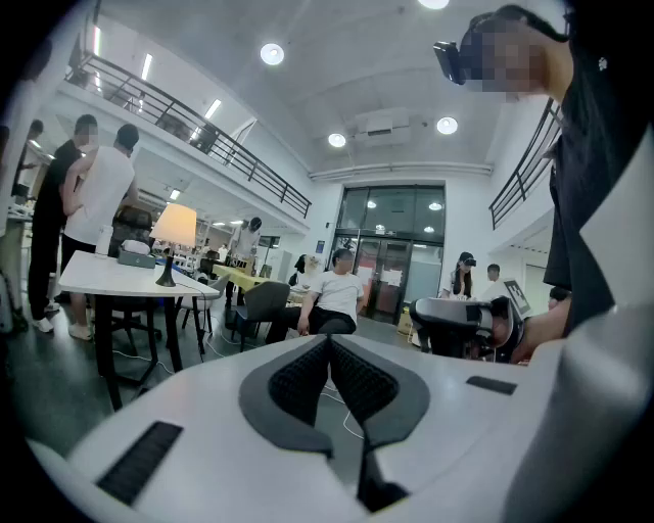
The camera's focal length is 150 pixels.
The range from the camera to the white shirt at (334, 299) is 1.5 meters.
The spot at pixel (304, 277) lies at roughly 4.9 meters from the camera.
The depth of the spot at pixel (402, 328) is 3.2 meters.
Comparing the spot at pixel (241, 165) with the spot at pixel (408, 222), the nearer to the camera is the spot at pixel (241, 165).
